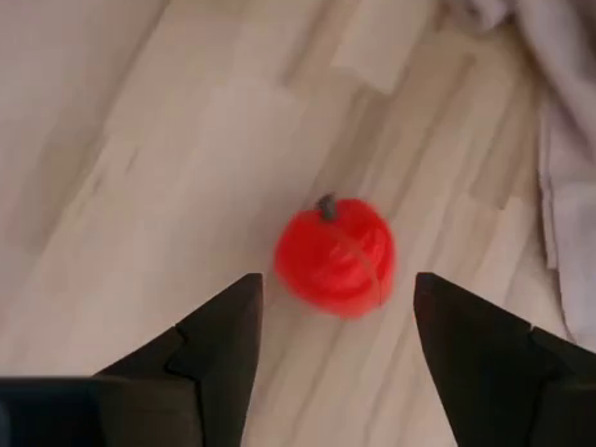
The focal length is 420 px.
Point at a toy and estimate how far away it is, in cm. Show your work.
Position in the image: (335, 256)
Edge pixels: (277, 243), (394, 267)
Apparent size = √((394 - 277)² + (267 - 243)²) = 119 px
True size ≈ 5.9 cm
Distance = focal length · true size / apparent size = 420 · 5.9 / 119 = 20.8 cm
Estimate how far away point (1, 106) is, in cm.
21.1
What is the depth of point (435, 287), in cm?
9.5
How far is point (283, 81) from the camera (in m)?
0.24
